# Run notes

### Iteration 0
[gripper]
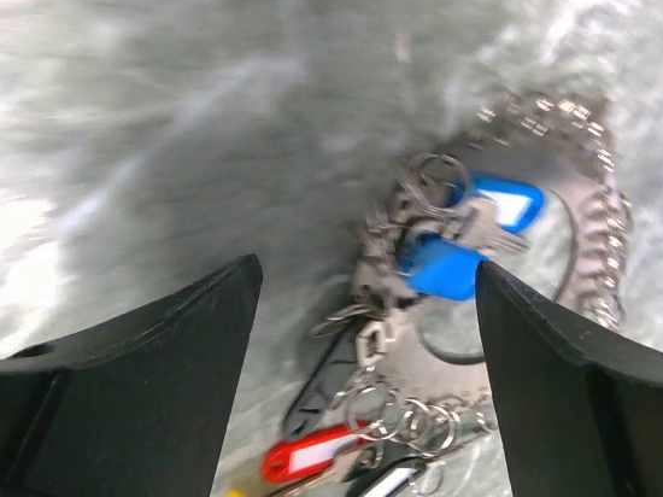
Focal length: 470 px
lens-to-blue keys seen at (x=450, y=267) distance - 17.9 centimeters.

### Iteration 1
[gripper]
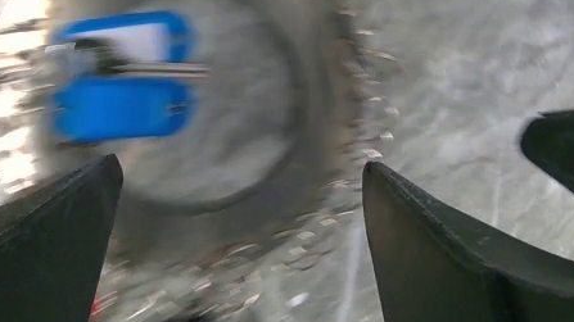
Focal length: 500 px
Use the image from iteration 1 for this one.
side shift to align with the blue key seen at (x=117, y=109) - Left by 4.5 centimeters.
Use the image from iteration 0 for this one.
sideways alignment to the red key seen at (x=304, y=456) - Left by 2.7 centimeters.
